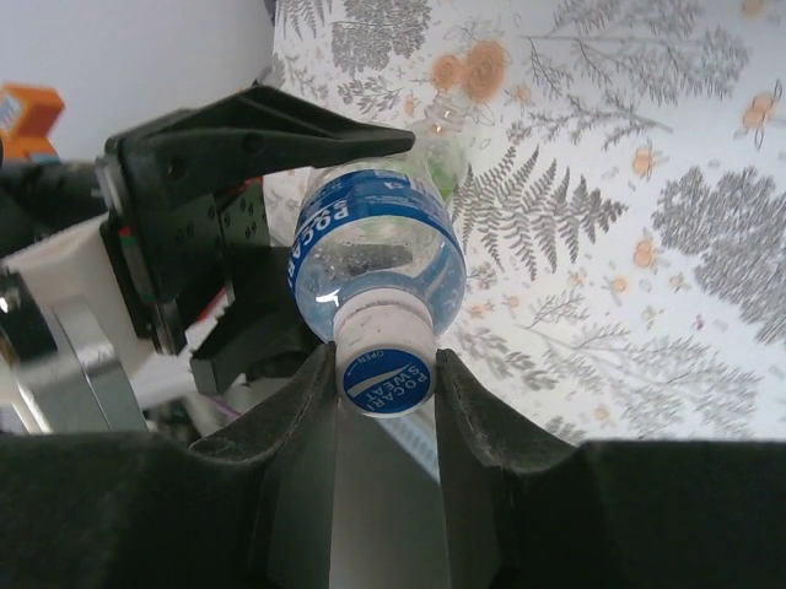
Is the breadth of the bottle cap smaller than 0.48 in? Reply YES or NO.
NO.
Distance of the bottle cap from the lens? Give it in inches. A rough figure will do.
5
